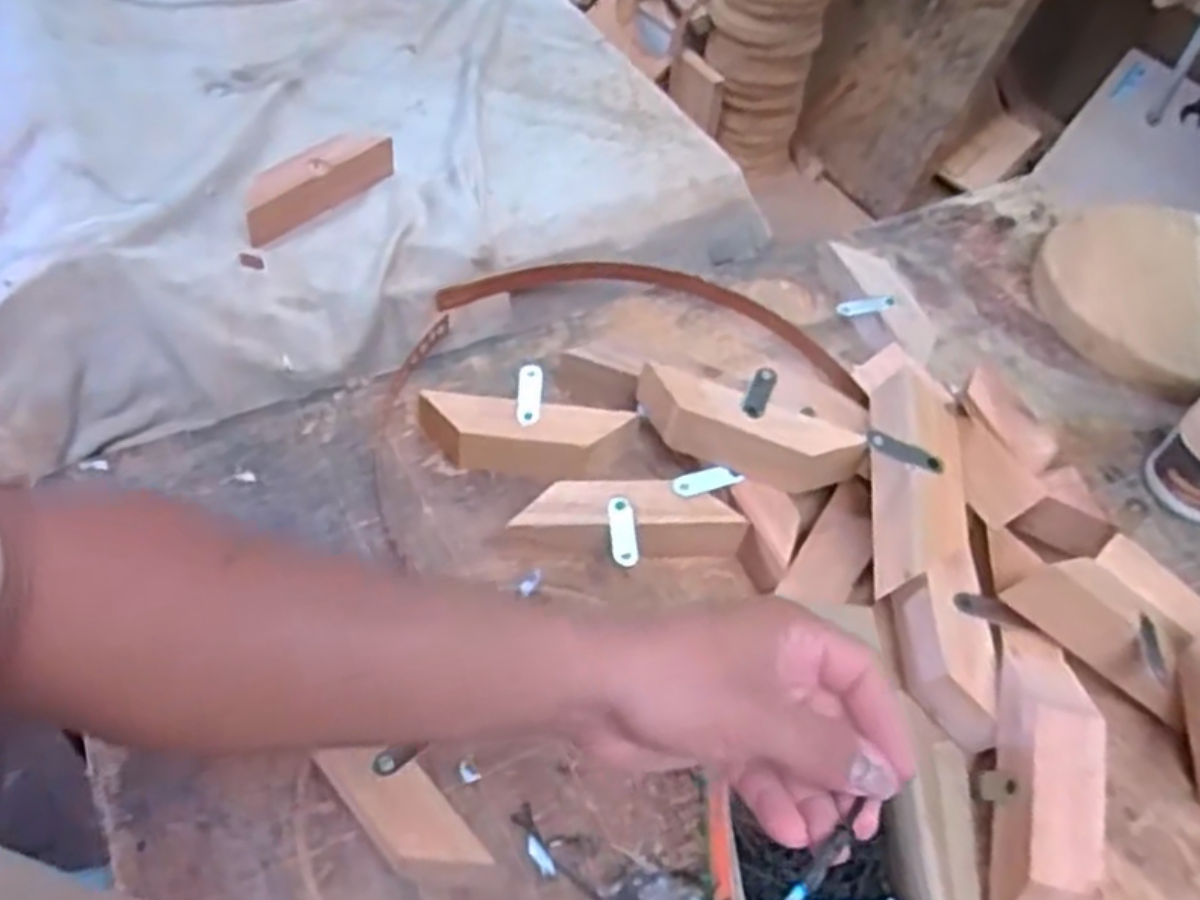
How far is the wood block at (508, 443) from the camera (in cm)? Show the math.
Endpoints: (418, 422), (627, 446)
Real size ≈ 15.3 cm
Size in the image = √((627 - 418)² + (446 - 422)²) = 210 px
Focal length ≈ 980 px
Distance from the camera = focal length × real size / size in the image = 980 × 15.3 / 210 = 71.4 cm
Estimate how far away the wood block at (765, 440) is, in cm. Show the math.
Endpoints: (637, 395), (855, 472)
Real size ≈ 16.0 cm
Size in the image = √((855 - 637)² + (472 - 395)²) = 231 px
Distance from the camera = focal length × real size / size in the image = 980 × 16.0 / 231 = 67.9 cm
